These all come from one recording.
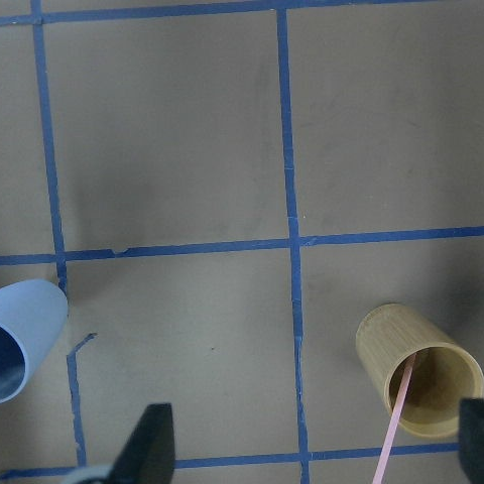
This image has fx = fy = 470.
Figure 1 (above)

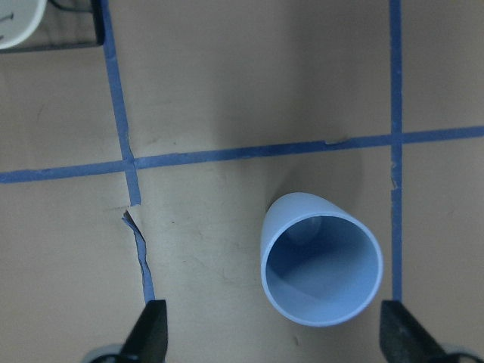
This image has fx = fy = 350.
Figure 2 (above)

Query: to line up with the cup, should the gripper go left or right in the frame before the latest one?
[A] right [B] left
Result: B
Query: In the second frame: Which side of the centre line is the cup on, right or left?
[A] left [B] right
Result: B
